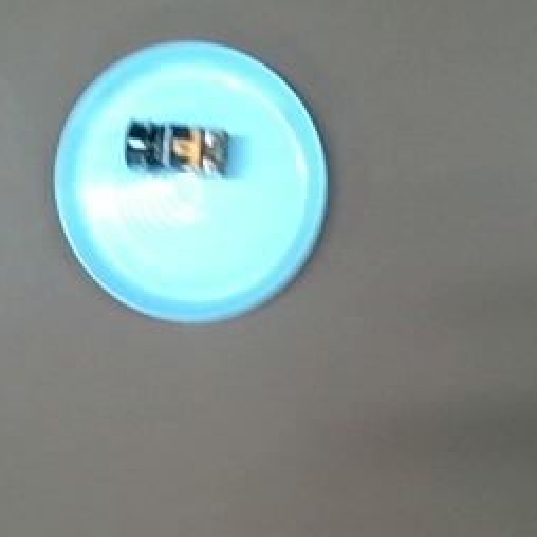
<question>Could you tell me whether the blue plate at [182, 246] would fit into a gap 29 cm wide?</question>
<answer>yes</answer>
